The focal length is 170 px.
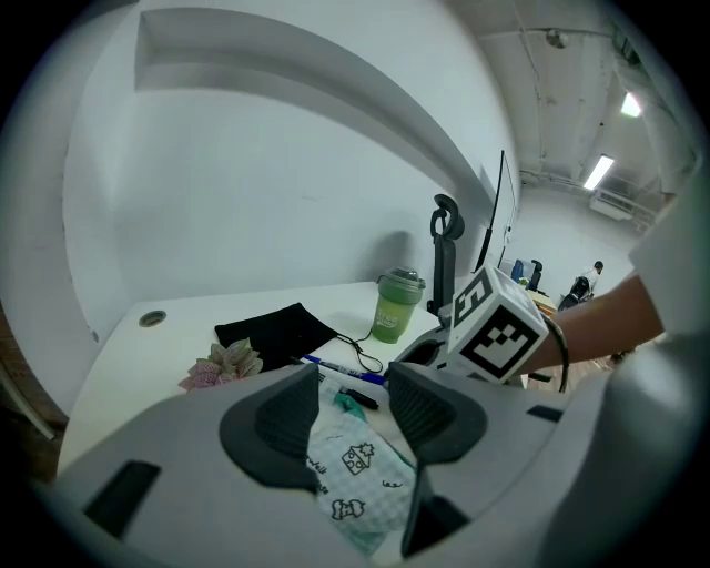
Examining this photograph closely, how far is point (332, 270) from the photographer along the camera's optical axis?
0.625 meters

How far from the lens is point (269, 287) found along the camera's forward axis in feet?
1.609

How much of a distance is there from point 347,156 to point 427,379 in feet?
2.139

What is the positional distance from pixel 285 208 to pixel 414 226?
65.4cm

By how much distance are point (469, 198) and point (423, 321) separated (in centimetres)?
130.5

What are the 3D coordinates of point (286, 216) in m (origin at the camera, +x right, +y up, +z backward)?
(-0.204, 0.199, -0.470)

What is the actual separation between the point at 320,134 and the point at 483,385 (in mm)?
647

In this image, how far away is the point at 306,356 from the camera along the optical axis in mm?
259

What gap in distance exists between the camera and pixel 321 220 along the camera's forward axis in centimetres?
54.0

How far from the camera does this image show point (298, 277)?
1.801 feet

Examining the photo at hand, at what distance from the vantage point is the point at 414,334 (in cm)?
38.2

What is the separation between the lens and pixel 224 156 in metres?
0.305

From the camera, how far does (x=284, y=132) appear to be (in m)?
0.362

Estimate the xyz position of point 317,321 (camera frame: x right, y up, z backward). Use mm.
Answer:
(-78, -85, -353)

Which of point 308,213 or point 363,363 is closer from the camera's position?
point 363,363

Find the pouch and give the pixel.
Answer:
(355, 478)

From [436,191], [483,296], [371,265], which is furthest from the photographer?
[436,191]
